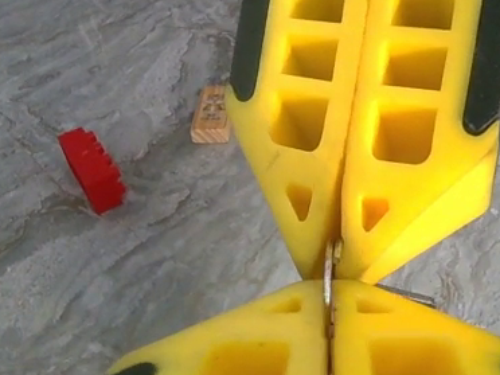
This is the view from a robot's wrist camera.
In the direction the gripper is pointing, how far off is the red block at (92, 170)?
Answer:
Something like 24.0 centimetres.
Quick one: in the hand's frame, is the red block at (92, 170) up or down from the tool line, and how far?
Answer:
It's 12.2 centimetres down.
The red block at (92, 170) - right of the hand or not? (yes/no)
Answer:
No.
